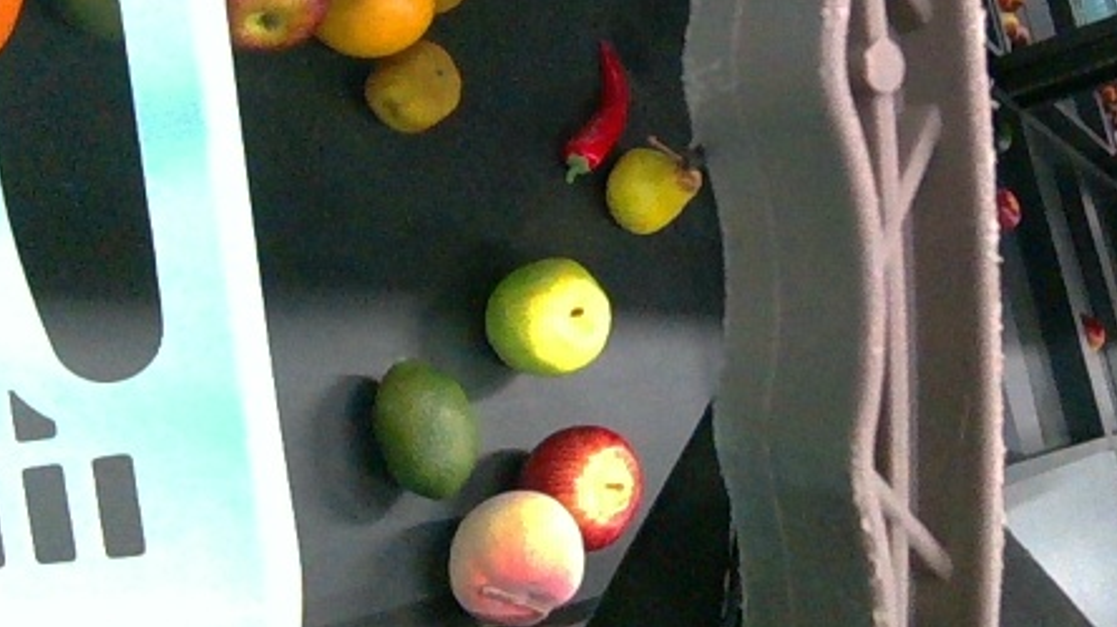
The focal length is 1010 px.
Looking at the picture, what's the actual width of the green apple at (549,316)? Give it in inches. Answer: 3.1 inches
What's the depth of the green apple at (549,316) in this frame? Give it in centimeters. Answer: 61.8 centimeters
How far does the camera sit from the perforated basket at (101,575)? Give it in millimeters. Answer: 229 millimeters
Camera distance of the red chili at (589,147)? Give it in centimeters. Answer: 75.4 centimeters
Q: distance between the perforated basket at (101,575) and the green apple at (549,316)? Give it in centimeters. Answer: 39.1 centimeters
